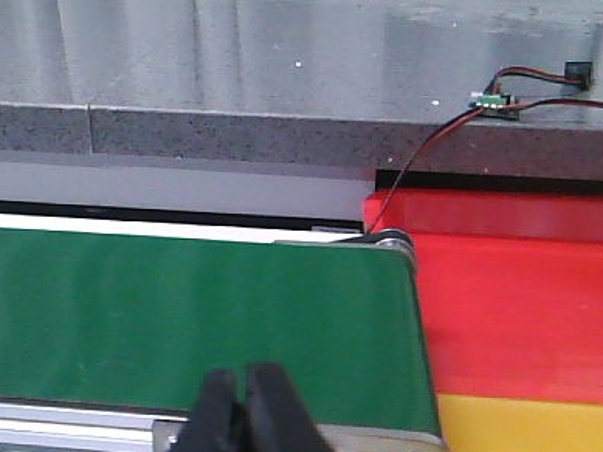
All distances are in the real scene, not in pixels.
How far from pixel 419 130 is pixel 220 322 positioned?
10.33 inches

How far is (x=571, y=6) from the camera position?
1003 millimetres

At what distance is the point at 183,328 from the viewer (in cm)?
34.9

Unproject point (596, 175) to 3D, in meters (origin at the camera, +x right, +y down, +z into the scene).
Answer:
(0.207, -0.036, 0.564)

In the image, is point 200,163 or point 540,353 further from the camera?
point 200,163

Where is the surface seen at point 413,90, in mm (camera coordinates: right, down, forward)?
(90, -111, 633)

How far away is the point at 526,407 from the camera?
37.5 cm

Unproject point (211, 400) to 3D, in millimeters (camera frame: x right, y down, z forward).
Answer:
(-12, 23, 100)

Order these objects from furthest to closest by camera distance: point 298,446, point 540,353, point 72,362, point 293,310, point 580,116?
point 580,116 → point 540,353 → point 293,310 → point 72,362 → point 298,446

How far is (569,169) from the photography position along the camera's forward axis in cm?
56.3

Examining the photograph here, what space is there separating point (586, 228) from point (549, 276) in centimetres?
6.7

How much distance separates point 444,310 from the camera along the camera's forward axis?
0.501 metres

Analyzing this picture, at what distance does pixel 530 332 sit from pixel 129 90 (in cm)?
35.6

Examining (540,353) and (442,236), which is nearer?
(540,353)

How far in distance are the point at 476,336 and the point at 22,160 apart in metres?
0.376

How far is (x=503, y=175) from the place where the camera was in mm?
571

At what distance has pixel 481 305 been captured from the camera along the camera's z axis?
0.509 m

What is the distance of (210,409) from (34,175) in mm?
559

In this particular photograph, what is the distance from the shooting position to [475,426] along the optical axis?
0.378 m

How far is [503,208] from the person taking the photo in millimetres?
586

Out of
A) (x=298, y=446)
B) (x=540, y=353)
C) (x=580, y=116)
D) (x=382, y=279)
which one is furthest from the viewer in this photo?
(x=580, y=116)

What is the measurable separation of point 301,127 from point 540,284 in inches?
7.81

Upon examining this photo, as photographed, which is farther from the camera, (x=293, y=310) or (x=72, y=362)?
(x=293, y=310)
